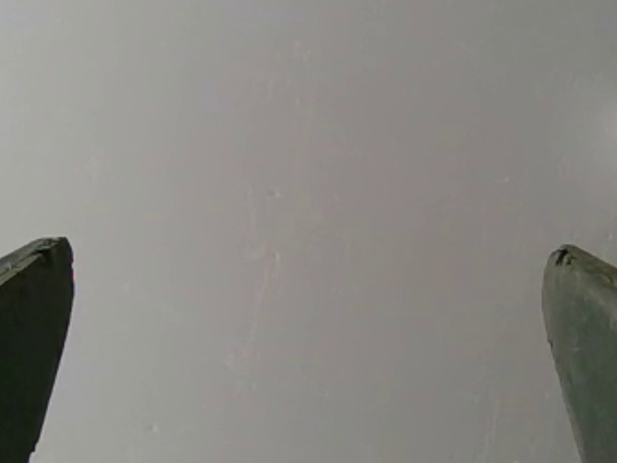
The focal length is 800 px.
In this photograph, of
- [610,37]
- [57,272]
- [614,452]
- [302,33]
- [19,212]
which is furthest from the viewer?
[610,37]

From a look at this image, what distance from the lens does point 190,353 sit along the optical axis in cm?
51.4

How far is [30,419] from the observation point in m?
0.13

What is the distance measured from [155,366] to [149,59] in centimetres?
19.7

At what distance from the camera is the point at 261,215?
527 millimetres

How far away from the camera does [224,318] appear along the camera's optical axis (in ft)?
1.70

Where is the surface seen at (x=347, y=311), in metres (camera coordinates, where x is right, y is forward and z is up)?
(0.027, 0.537, -0.052)

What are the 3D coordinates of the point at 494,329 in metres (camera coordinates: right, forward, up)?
(0.130, 0.558, -0.067)

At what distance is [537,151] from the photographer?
571 mm

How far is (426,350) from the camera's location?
0.55 meters

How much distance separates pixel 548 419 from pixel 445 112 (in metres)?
0.23

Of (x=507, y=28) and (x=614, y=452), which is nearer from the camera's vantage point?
(x=614, y=452)

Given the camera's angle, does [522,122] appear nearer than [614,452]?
No

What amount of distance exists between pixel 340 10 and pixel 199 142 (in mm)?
136

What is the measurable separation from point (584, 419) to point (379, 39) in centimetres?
44.9

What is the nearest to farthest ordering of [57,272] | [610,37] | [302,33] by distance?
[57,272], [302,33], [610,37]

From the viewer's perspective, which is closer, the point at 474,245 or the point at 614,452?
the point at 614,452

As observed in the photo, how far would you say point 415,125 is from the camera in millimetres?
552

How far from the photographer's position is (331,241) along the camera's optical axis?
0.54 meters

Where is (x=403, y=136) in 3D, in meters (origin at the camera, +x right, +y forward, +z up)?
(0.066, 0.549, 0.066)

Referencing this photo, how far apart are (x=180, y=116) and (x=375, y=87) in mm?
136

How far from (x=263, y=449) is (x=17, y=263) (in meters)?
0.41

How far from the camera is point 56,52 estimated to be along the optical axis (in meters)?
0.50
